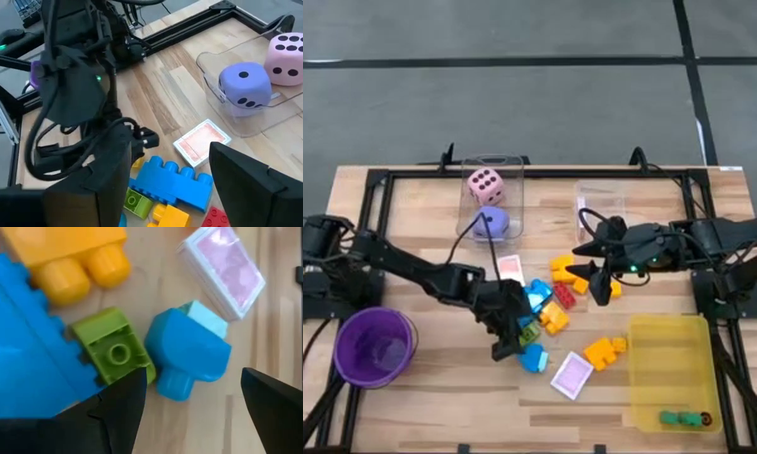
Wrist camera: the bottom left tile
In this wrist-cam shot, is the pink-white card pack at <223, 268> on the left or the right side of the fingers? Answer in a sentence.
Horizontally, the pink-white card pack at <223, 268> is offset from the gripper to the right.
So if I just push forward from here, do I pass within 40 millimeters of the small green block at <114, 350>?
no
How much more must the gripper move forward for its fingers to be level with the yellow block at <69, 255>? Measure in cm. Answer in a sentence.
Looking down the gripper's axis, the fingertips are behind the yellow block at <69, 255> by 2.9 centimeters.
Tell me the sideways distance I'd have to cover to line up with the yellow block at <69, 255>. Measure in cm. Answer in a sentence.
Measured left/right from the fingertips, the yellow block at <69, 255> sits 7.2 centimeters to the left.
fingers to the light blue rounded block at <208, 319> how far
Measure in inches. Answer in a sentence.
Right now, the light blue rounded block at <208, 319> is 2.6 inches from the gripper tips.
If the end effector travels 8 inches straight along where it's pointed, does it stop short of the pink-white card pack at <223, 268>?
no
